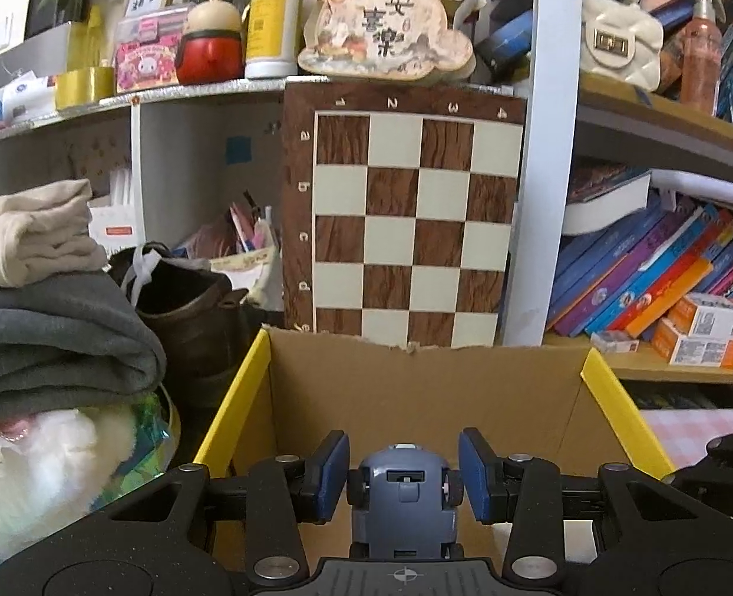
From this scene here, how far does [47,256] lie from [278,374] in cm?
17.9

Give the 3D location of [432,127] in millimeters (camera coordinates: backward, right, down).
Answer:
(-245, 37, -102)

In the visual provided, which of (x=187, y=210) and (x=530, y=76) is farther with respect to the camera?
(x=187, y=210)

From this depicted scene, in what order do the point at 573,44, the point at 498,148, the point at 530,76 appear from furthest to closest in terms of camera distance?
the point at 530,76 > the point at 573,44 > the point at 498,148

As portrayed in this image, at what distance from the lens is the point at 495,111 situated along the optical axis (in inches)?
9.41

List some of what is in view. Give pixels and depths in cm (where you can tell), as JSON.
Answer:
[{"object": "chessboard", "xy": [413, 220], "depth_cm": 26.7}, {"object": "brown shoe", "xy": [189, 308], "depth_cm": 29.0}, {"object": "blue-grey toy car", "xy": [404, 506]}, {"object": "cardboard box", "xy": [425, 391], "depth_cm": 30.4}]

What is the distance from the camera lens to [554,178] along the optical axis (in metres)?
0.339

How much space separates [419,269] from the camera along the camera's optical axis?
0.278 m

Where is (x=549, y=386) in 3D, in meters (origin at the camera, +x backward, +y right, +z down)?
(-0.297, 0.133, 0.064)

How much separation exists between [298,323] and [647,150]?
1.705 feet

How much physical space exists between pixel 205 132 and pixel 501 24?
16.95 inches

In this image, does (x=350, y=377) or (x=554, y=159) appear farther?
(x=554, y=159)

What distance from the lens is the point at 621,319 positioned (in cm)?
46.8

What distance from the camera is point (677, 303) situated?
0.430m

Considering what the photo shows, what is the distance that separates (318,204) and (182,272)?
5.48 inches

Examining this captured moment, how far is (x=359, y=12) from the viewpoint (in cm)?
30.7

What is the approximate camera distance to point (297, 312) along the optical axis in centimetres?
29.2

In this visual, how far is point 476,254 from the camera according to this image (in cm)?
27.3
